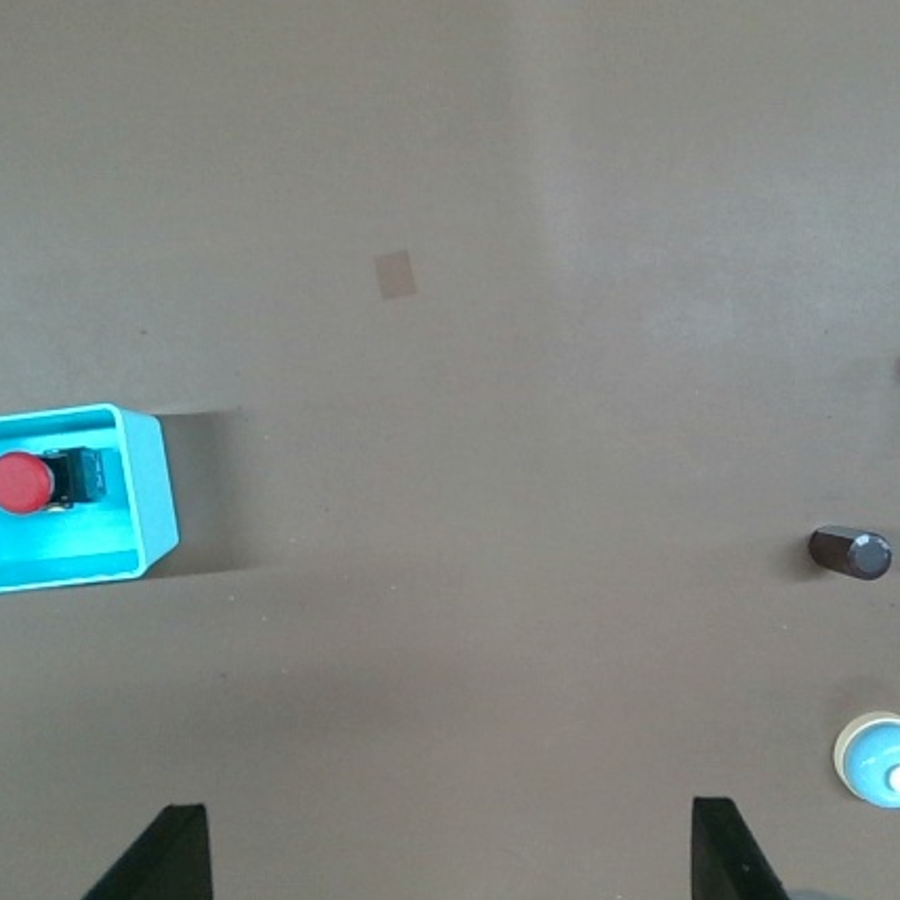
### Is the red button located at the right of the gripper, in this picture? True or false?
False.

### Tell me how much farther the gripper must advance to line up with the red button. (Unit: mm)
330

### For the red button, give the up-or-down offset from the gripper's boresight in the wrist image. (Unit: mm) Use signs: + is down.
-49

